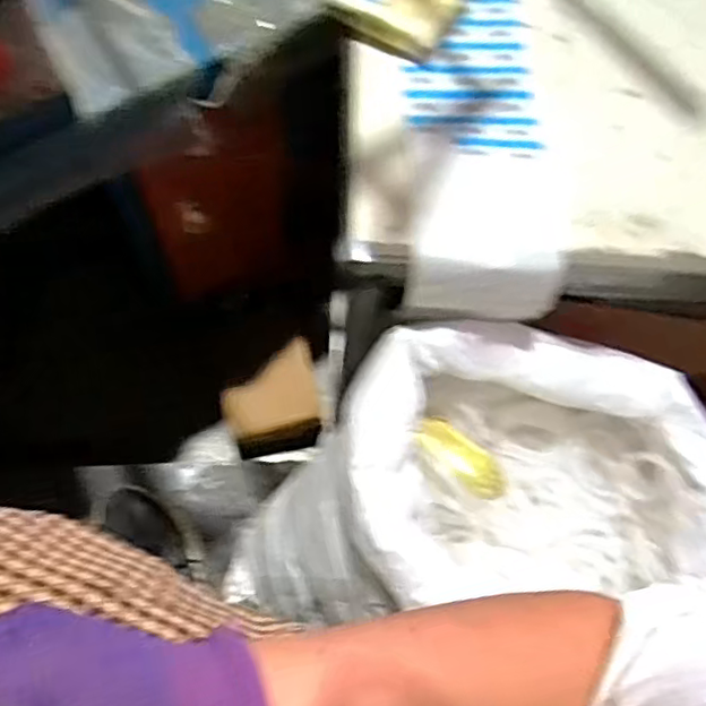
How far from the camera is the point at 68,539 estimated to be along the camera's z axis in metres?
0.452

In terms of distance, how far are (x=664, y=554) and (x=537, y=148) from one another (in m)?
0.368

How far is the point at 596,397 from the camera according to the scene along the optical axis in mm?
625

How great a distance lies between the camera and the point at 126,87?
56.9cm

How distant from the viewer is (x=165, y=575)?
472 millimetres

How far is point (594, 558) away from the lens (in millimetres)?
660

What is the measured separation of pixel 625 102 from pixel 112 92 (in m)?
0.423

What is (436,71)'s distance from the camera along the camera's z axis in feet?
1.899

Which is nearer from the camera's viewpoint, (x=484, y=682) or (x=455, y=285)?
(x=484, y=682)

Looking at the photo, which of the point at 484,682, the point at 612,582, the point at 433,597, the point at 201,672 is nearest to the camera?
the point at 201,672

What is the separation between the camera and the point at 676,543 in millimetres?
627

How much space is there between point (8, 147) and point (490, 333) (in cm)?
41.3

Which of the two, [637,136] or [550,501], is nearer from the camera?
[637,136]

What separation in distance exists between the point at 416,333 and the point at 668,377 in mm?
225

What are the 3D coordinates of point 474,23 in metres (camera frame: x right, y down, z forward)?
(0.105, -0.286, 0.607)

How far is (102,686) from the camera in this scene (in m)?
0.204

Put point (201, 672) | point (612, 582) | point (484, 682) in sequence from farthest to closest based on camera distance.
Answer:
1. point (612, 582)
2. point (484, 682)
3. point (201, 672)

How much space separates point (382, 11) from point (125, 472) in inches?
24.92

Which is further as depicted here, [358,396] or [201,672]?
[358,396]

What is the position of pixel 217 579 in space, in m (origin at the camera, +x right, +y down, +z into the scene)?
(-0.172, 0.287, 0.890)

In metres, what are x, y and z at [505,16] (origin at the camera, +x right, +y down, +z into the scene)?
(0.132, -0.292, 0.610)

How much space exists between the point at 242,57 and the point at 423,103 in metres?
0.165

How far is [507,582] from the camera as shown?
2.025 ft
